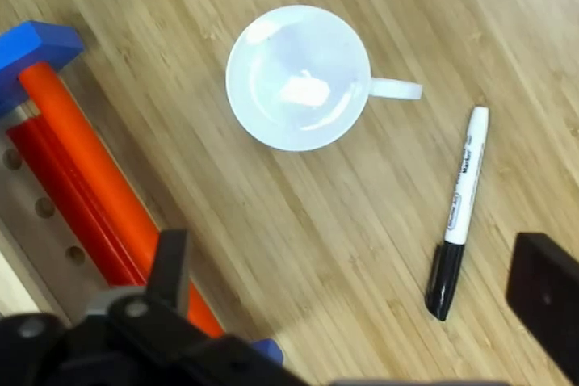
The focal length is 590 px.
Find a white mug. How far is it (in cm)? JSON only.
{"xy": [291, 80], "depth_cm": 30.3}
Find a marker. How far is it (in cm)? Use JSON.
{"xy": [467, 188], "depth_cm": 36.7}
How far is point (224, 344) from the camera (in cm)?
9.6
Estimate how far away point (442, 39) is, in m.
0.36
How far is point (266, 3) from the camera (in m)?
0.37
